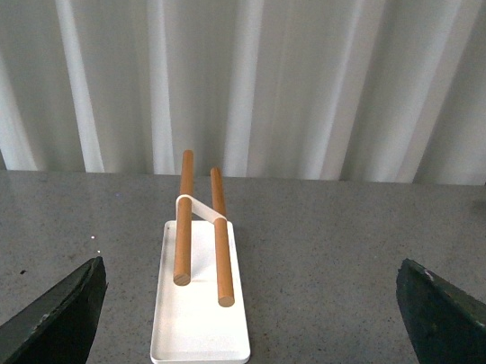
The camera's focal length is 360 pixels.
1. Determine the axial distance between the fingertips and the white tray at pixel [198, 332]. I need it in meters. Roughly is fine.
0.20 m.
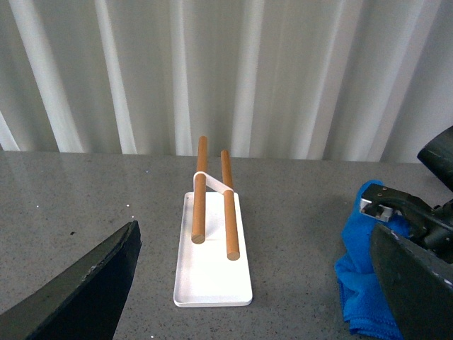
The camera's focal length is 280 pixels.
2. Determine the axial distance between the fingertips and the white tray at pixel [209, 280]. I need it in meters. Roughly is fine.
0.20 m.
